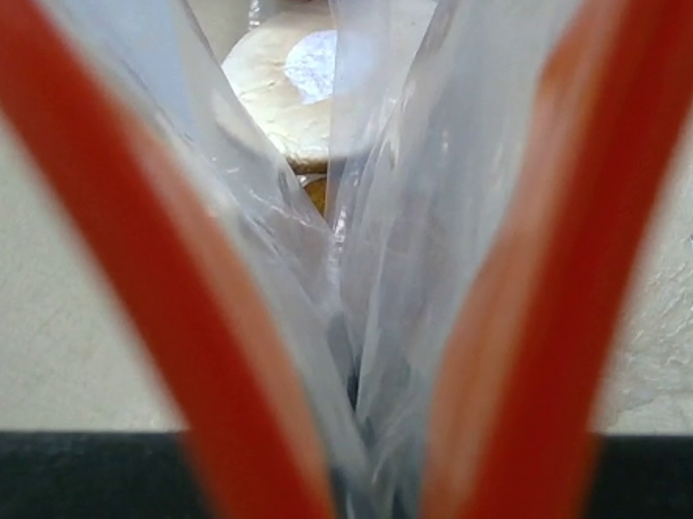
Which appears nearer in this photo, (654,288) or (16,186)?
(654,288)

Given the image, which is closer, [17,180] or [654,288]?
[654,288]

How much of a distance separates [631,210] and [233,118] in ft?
0.433

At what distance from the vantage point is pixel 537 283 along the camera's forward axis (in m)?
0.193

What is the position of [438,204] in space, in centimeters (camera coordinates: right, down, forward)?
(3.0, -1.8, 20.2)

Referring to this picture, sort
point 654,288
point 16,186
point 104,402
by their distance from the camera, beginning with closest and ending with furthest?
point 654,288, point 104,402, point 16,186

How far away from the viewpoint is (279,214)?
193 millimetres

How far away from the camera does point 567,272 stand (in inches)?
7.62

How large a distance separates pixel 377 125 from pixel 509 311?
0.072 metres

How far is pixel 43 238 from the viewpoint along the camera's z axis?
252mm

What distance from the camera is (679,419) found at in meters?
0.182

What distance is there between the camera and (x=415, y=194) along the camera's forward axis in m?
0.201

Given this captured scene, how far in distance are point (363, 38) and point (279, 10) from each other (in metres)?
0.031

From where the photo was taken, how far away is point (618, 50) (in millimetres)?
199

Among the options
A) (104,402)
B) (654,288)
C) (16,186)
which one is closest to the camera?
(654,288)

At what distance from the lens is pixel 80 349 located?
24.1 cm

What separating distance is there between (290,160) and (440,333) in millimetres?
72

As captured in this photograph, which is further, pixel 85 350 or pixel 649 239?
pixel 85 350

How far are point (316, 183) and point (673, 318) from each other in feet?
0.387

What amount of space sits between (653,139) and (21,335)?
24.7 cm

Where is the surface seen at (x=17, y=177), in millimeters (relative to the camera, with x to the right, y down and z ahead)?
(-137, -34, 259)

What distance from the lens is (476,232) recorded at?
0.658 ft

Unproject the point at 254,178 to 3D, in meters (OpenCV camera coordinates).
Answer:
(-0.029, -0.025, 0.196)
